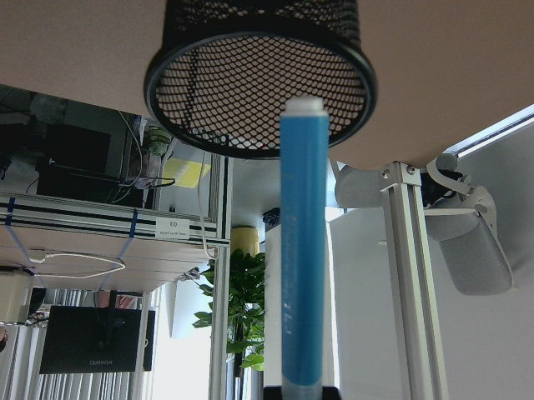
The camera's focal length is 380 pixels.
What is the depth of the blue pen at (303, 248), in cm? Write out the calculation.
Actual size ≈ 1.2 cm
Edges: (281, 248), (324, 248)
Apparent size = 324 - 281 = 43 px
Distance from the camera = focal length * actual size / apparent size = 380 * 1.2 / 43 = 10.6 cm
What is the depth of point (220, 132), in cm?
19.2
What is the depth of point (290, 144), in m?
0.101
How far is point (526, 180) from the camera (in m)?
1.601
